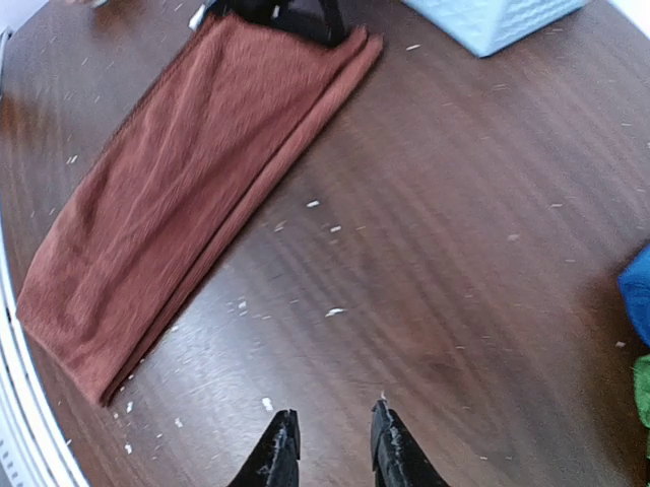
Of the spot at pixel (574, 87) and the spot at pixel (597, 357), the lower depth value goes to the spot at pixel (597, 357).
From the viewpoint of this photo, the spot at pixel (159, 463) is 7.1 in away.
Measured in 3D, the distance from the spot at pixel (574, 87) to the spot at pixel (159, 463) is 16.7 in.
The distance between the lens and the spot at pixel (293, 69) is 8.9 in.
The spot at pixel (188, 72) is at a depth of 9.3 in.
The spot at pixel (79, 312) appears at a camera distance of 8.3 in.
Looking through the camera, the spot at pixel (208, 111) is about 8.9 in away.
